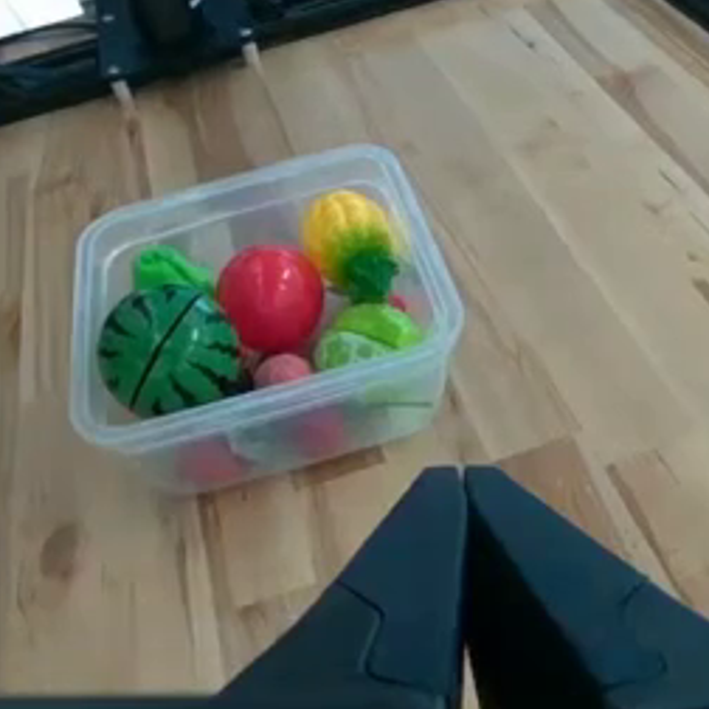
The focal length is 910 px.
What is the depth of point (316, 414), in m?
0.39
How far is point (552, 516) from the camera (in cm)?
9.0
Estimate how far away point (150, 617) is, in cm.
37.3
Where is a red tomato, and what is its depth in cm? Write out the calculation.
Pixel: (268, 288)
Edges: (270, 248), (270, 353)
Span in the image = 353 - 248 = 105 px
Physical span ≈ 5.2 cm
Distance = focal length * physical span / span in the image = 910 * 5.2 / 105 = 45.1 cm
